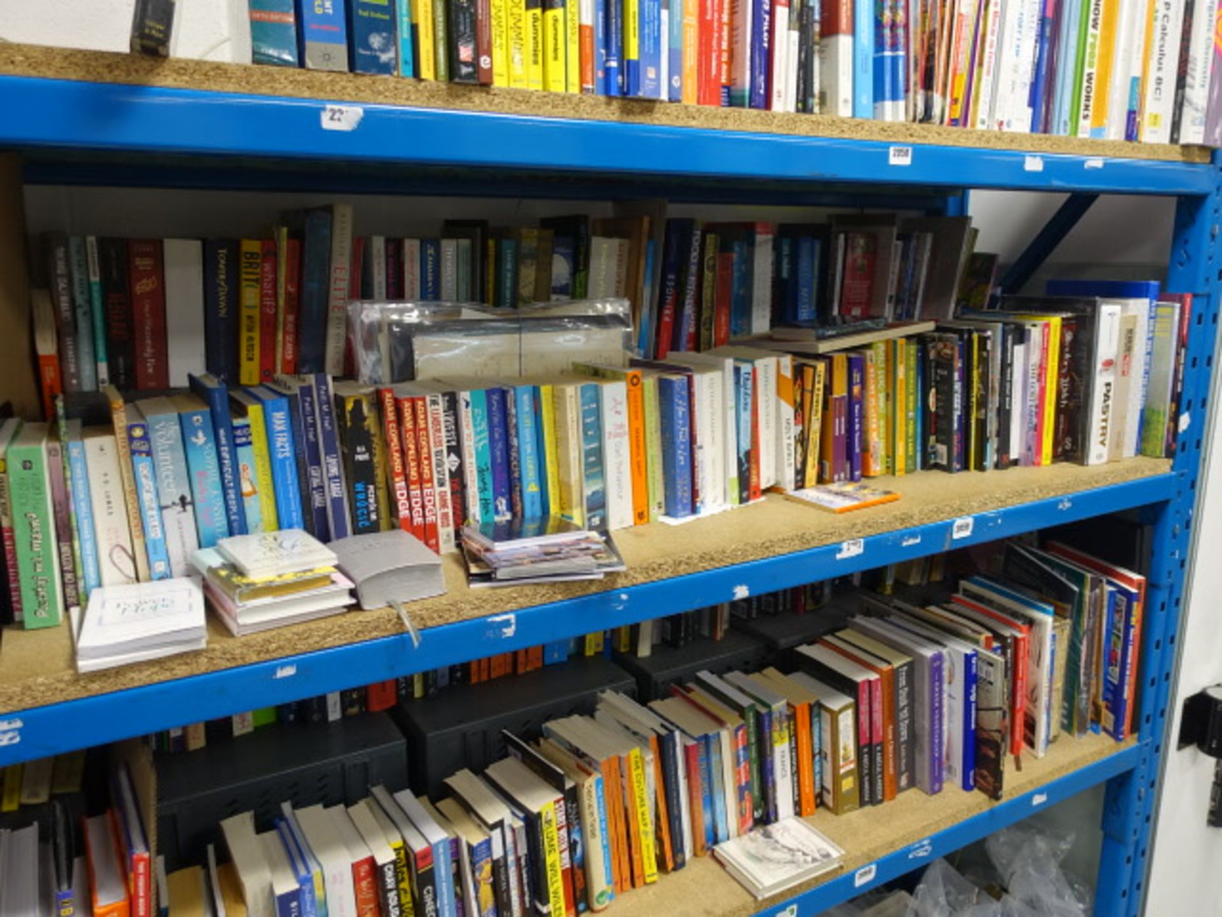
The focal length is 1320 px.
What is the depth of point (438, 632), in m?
1.526
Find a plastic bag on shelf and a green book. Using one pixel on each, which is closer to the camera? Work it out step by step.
Plastic bag on shelf: pixel (483, 337), depth ≈ 176.7 cm
Green book: pixel (35, 528), depth ≈ 145.3 cm
Compare the depths: 145.3 < 176.7
Closer: green book
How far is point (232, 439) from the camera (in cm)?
155.0
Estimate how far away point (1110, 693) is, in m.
2.288
